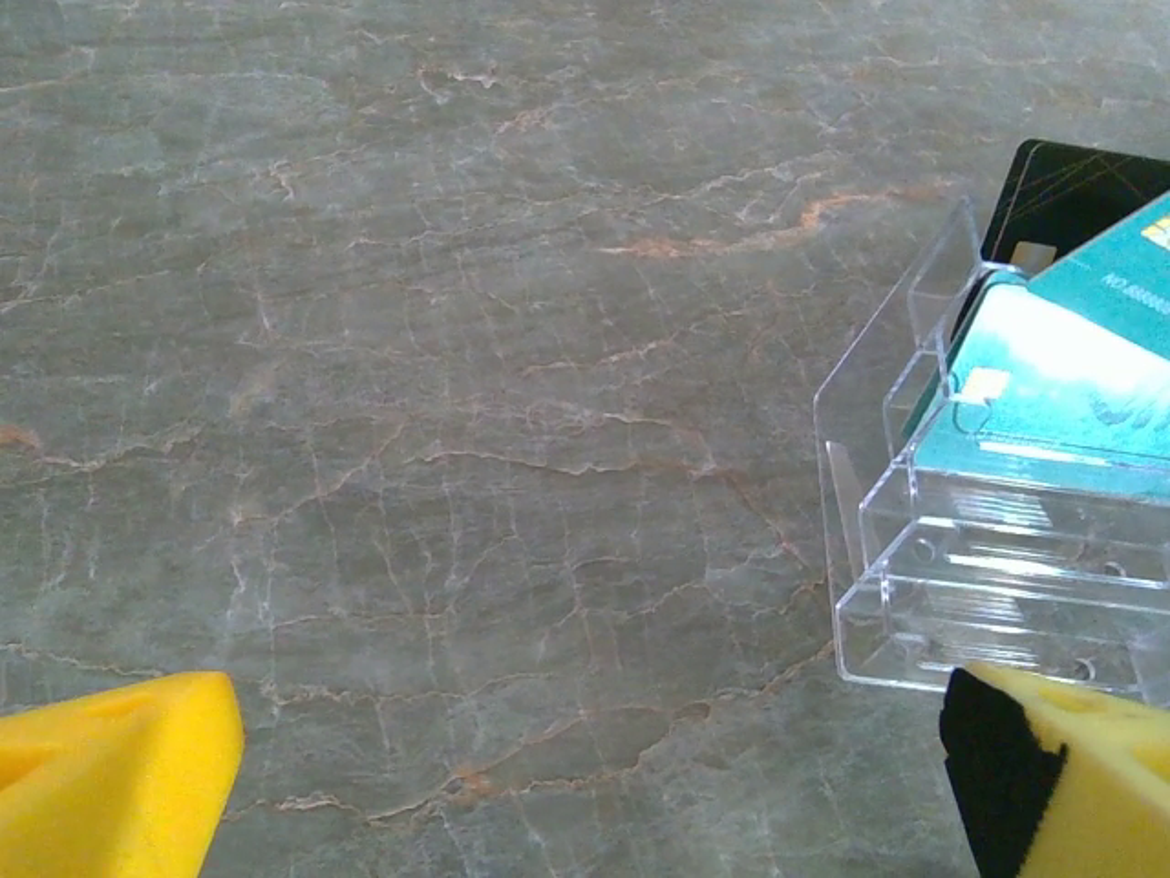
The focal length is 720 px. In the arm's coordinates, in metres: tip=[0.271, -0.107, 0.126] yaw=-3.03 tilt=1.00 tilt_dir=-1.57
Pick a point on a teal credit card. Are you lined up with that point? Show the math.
Teal credit card: at (1053, 401)
Where the gripper would land, going straight down: (518, 789)
Offset right in the image ≈ 0.135 m
Offset up in the image ≈ 0.089 m
Image right, in the arm's axes = (cos(yaw), sin(yaw)) = (cos(-3.03), sin(-3.03)) = (-0.994, -0.111)
Image up, in the arm's axes = (-sin(yaw), cos(yaw)) = (0.111, -0.994)
Move = offset right × image right + offset up × image up = 0.135 × (-0.994, -0.111) + 0.089 × (0.111, -0.994) = (-0.124, -0.103) m
Goal = tip + move = (0.271, -0.107) + (-0.124, -0.103) = (0.147, -0.210) m
Length of the move = √((-0.124)² + (-0.103)²) = 0.161 m
Lined up (within 0.02 m)? 0.161 ≥ 0.02, so no
